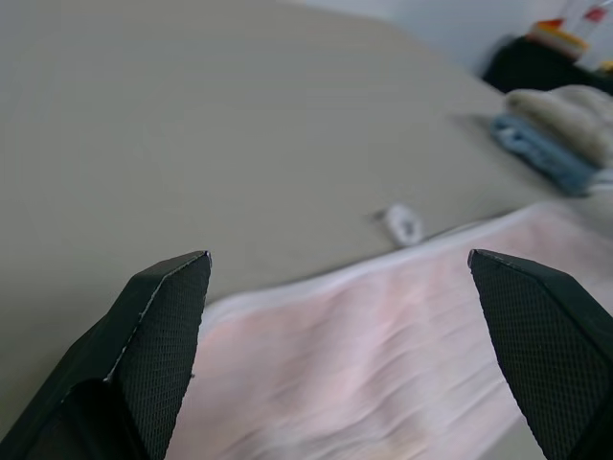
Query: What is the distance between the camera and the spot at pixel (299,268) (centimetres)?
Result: about 22.5 cm
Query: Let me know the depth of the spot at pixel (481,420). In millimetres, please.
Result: about 182 mm
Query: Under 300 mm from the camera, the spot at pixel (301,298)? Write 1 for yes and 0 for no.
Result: 1
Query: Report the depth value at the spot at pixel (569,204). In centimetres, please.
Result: about 44.2 cm
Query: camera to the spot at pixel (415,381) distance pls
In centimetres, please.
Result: about 18.5 cm
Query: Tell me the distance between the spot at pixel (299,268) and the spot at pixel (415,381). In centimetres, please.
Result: about 8.7 cm
